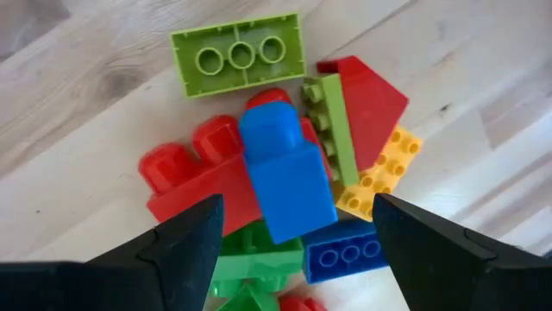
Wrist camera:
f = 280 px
Query: To bring the red brick located at (194, 176) into the middle of the view after focusing on the blue brick located at (285, 173), should I tell the operator to pan left or right?
Result: Left.
Query: If the photo were cut vertically halfway between the blue brick located at (285, 173) and the red brick located at (194, 176), would the blue brick located at (285, 173) be on the right or left piece?
Result: Right.
